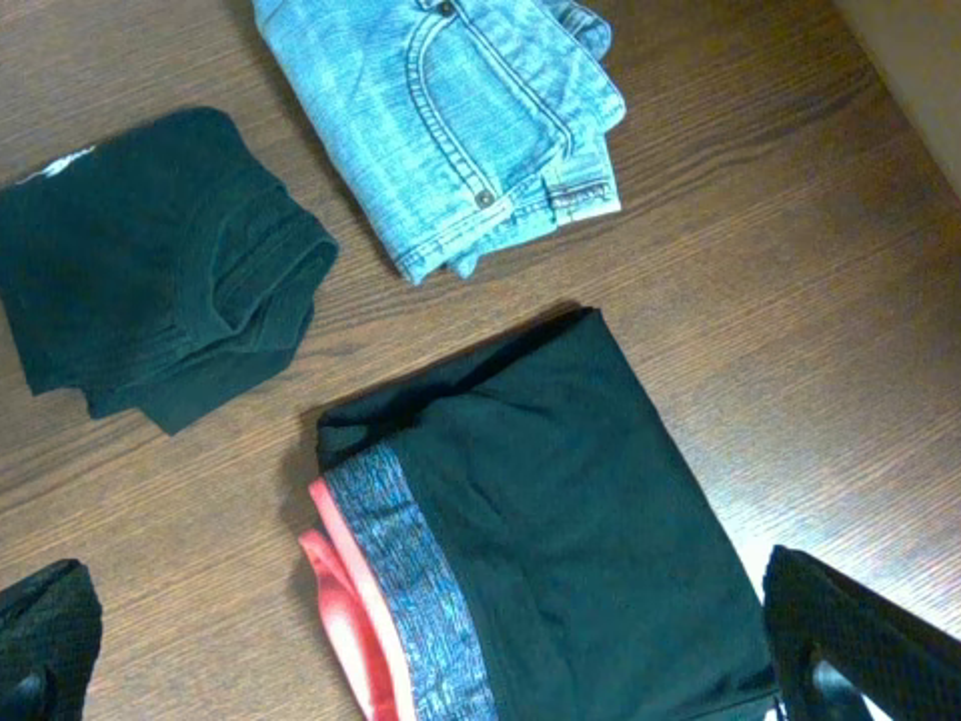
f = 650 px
The width across the teal garment @ [159, 253] works out to 16.2 cm.
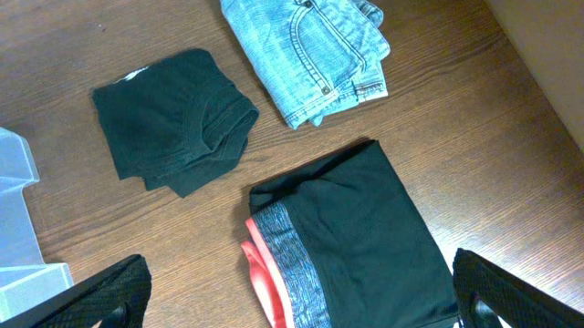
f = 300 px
The width across the black garment @ [177, 115] works out to 16.4 cm.
